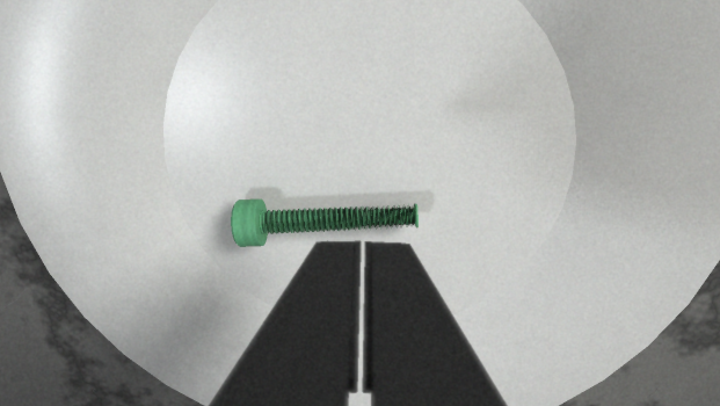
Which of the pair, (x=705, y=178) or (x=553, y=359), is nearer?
(x=705, y=178)

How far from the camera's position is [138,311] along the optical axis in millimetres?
180

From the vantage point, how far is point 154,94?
0.154 meters

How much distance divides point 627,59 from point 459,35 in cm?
4.6

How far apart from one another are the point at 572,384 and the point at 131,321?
0.521 feet

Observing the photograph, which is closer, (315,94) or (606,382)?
(315,94)

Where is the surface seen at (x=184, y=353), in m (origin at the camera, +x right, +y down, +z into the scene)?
(-0.064, 0.055, 0.187)

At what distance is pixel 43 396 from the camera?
218mm

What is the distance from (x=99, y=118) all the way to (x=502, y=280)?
14.0 cm

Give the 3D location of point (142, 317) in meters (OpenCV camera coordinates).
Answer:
(-0.078, 0.041, 0.181)

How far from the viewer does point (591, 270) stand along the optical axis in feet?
0.546

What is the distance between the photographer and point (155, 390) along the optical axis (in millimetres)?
213

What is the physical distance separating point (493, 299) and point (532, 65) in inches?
3.18

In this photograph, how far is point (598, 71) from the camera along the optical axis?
0.468 feet

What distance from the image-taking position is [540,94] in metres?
0.149

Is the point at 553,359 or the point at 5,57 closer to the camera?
the point at 5,57

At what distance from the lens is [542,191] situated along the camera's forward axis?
16.2 cm

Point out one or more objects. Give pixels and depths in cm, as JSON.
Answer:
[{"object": "bolt", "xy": [261, 223], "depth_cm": 16.0}, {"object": "plate", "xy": [371, 107], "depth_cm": 15.3}]
